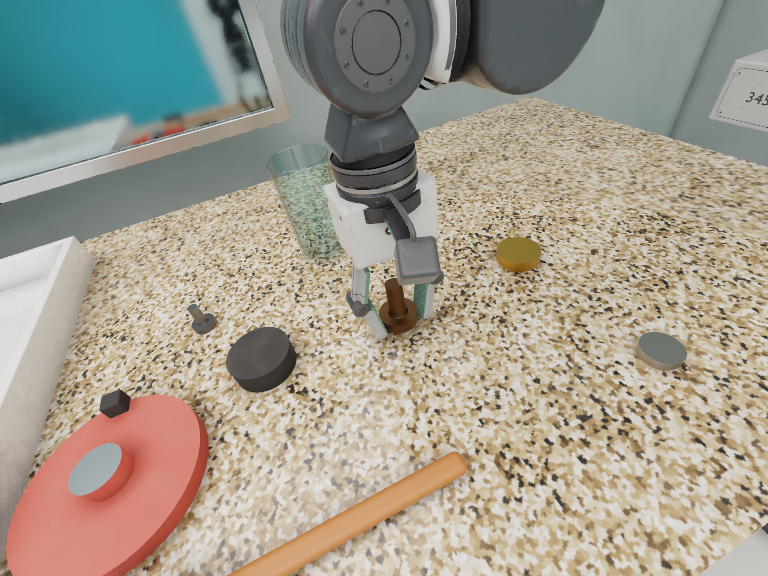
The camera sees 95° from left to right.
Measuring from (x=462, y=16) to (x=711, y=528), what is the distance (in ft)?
1.16

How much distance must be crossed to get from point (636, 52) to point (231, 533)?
165.3cm

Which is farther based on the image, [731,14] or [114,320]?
[731,14]

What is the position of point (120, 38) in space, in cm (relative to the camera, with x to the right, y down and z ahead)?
(-37.5, -35.5, 49.9)

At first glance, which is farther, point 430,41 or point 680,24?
point 680,24

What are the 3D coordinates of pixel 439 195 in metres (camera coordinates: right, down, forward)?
(0.092, -0.153, 0.581)

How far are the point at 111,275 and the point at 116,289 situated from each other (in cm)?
4.7

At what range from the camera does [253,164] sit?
0.90m

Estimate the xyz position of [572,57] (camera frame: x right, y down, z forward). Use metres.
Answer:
(0.118, -0.145, 0.221)

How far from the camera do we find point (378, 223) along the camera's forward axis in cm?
26.3

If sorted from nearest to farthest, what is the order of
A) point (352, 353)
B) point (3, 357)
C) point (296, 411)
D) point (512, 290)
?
point (296, 411) < point (352, 353) < point (512, 290) < point (3, 357)

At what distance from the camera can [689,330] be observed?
0.34 meters

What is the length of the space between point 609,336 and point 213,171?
89.5 centimetres

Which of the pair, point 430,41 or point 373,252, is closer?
point 430,41

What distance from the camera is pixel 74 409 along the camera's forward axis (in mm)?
374

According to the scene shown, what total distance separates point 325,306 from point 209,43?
459 millimetres

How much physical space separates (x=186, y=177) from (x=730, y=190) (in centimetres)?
103.2

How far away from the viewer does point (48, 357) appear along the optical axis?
407 millimetres

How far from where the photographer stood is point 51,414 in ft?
1.23

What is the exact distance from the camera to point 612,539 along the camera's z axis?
234mm

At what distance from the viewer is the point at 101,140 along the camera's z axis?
558mm

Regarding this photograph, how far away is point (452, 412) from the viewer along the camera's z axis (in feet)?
1.02

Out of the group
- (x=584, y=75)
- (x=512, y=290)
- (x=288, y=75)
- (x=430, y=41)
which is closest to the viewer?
(x=430, y=41)
